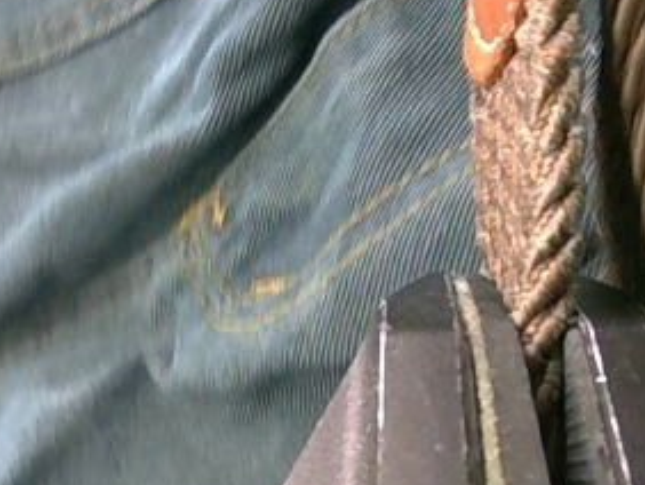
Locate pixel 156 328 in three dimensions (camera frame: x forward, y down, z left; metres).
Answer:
(0.191, 0.018, 0.034)

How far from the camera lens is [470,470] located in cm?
6.2

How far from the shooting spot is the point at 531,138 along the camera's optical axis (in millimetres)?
78

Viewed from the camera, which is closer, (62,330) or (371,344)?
(371,344)

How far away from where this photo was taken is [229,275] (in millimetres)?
176

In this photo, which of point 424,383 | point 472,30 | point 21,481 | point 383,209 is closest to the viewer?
point 424,383

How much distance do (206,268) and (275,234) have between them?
21 mm

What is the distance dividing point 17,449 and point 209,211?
0.07 metres

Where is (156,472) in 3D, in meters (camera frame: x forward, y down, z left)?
(0.184, 0.046, 0.033)

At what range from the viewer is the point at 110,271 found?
20.1cm

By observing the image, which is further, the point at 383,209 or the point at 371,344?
the point at 383,209

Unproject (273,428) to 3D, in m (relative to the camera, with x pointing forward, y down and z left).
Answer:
(0.166, 0.034, 0.009)

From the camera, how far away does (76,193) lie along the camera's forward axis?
7.90 inches

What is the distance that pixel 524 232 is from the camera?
7.8cm

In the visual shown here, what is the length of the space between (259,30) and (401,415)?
0.380 ft

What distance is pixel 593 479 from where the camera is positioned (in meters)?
0.06

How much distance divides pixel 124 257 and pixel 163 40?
0.159 feet

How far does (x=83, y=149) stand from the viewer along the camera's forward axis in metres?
0.21

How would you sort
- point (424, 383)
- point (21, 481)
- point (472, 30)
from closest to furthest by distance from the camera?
point (424, 383) < point (472, 30) < point (21, 481)

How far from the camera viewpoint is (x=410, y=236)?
137 millimetres

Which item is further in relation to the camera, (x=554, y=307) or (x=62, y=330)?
(x=62, y=330)
